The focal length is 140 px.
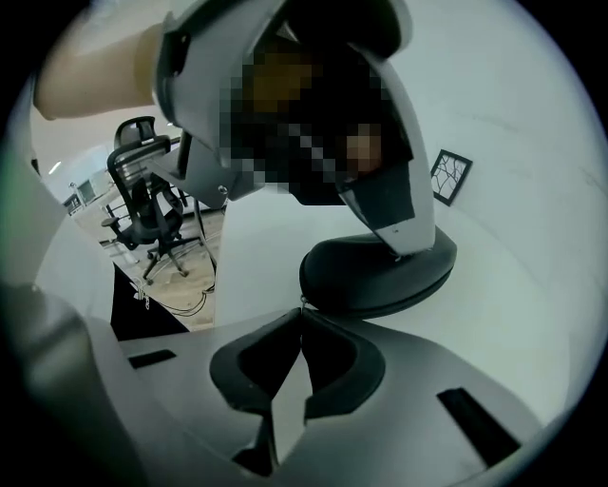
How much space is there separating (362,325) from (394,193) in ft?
0.214

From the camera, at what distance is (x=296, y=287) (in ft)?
0.463

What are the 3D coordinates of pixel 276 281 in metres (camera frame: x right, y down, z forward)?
(-0.028, 0.045, 0.145)

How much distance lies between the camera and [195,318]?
89.9 cm

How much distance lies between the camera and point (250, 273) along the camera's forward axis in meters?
0.150

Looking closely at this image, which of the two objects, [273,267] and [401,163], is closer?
[401,163]

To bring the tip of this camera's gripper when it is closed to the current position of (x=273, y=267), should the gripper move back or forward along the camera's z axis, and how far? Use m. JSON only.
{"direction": "forward", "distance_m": 0.050}

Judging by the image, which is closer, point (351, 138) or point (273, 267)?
point (351, 138)

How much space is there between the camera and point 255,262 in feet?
0.527

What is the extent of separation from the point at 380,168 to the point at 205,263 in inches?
60.12

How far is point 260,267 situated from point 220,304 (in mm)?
57

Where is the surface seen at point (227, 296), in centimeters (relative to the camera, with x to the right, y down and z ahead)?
(-7.6, 5.8, 12.9)

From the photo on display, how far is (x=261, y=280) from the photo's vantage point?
145 millimetres

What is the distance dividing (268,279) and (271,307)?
0.031m

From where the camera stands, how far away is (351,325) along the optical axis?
0.066 m

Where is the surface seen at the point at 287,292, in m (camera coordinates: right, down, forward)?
(-0.016, 0.054, 0.137)

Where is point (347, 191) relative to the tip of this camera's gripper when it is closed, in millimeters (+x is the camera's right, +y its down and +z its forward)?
(26, -73, -48)

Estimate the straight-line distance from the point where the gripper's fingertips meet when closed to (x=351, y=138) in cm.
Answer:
11.2

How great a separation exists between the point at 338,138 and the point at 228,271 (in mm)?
160

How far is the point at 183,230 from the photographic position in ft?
4.542

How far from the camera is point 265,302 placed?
128 mm

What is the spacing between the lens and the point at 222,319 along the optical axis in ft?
0.372

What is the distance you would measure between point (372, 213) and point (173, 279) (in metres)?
1.691
